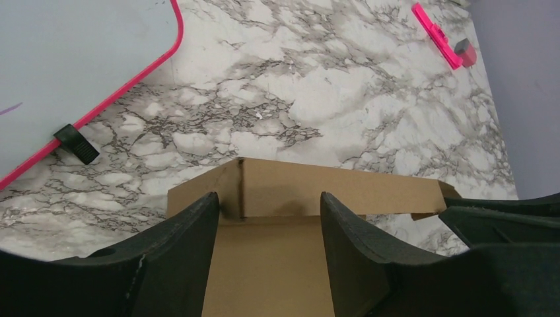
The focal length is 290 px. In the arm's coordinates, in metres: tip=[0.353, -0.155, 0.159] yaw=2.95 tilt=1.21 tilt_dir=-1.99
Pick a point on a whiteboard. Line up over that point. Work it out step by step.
Whiteboard: pixel (82, 46)
Where the gripper would land: (268, 198)
Error right in the picture: about -0.102 m
Error up in the picture: about 0.106 m
Picture right, in the arm's axes = (cos(yaw), sin(yaw)) = (cos(2.95), sin(2.95)) = (-0.982, 0.190)
Picture up, in the arm's axes = (-sin(yaw), cos(yaw)) = (-0.190, -0.982)
Move = error right * picture right + error up * picture up = -0.102 * (-0.982, 0.190) + 0.106 * (-0.190, -0.982) = (0.080, -0.123) m
Target = tip + move = (0.353, -0.155) + (0.080, -0.123) = (0.433, -0.278) m
Distance to move = sqrt(0.080^2 + (-0.123)^2) = 0.147 m
Lined up before the move (within 0.02 m)? 0.147 >= 0.02, so no
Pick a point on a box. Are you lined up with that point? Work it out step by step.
Box: pixel (269, 274)
Where the gripper would land: (268, 198)
Error right in the picture: about 0.076 m
Error up in the picture: about -0.054 m
Picture right, in the arm's axes = (cos(yaw), sin(yaw)) = (cos(2.95), sin(2.95)) = (-0.982, 0.190)
Picture up, in the arm's axes = (-sin(yaw), cos(yaw)) = (-0.190, -0.982)
Move = error right * picture right + error up * picture up = 0.076 * (-0.982, 0.190) + (-0.054) * (-0.190, -0.982) = (-0.064, 0.067) m
Target = tip + move = (0.353, -0.155) + (-0.064, 0.067) = (0.289, -0.088) m
Distance to move = sqrt((-0.064)^2 + 0.067^2) = 0.093 m
Lined up (within 0.02 m)? 0.093 >= 0.02, so no
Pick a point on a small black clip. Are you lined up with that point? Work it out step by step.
Small black clip: pixel (76, 145)
Where the gripper would land: (268, 198)
Error right in the picture: about -0.096 m
Error up in the picture: about 0.044 m
Picture right, in the arm's axes = (cos(yaw), sin(yaw)) = (cos(2.95), sin(2.95)) = (-0.982, 0.190)
Picture up, in the arm's axes = (-sin(yaw), cos(yaw)) = (-0.190, -0.982)
Move = error right * picture right + error up * picture up = -0.096 * (-0.982, 0.190) + 0.044 * (-0.190, -0.982) = (0.086, -0.061) m
Target = tip + move = (0.353, -0.155) + (0.086, -0.061) = (0.439, -0.216) m
Distance to move = sqrt(0.086^2 + (-0.061)^2) = 0.105 m
Lined up (within 0.02 m)? 0.105 >= 0.02, so no
